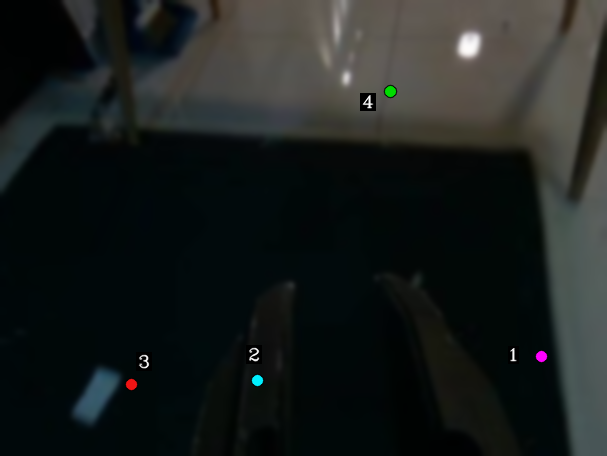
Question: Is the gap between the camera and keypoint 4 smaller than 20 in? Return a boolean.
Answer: False

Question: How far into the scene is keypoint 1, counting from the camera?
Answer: Roughly 30.9 in

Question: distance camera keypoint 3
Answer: Roughly 33.2 in

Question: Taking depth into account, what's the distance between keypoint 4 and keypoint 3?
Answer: Roughly 36.6 in

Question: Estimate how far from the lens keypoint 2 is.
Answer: Roughly 3.0 in

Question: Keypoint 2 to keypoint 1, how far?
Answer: Roughly 33.3 in

